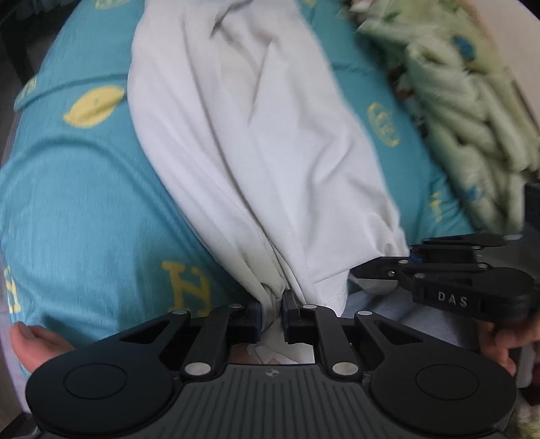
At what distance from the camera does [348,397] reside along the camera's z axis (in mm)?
50

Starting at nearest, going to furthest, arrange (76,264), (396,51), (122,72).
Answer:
(76,264), (122,72), (396,51)

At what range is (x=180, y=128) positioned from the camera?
166 mm

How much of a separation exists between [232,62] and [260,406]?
28.2 centimetres

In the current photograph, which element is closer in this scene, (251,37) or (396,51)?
(251,37)

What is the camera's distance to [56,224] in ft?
0.54

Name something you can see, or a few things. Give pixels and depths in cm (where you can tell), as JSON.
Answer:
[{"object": "teal bedsheet", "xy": [84, 209], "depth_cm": 17.4}, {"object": "white garment", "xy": [256, 142]}]

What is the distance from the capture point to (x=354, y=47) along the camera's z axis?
1.313 ft

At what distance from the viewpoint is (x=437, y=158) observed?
0.38 meters

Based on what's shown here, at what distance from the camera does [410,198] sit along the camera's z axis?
33.2 centimetres

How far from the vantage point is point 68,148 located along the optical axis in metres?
0.17

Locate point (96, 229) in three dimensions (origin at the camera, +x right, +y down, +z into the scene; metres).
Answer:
(-0.149, -0.005, 0.177)

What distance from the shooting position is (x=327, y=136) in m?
0.23

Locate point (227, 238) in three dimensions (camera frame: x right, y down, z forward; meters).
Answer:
(-0.030, 0.002, 0.168)

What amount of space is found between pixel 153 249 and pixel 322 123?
0.633 ft

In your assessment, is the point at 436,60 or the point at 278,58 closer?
the point at 278,58

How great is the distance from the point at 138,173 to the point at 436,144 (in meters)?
0.46

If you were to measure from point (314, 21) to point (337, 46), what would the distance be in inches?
2.76
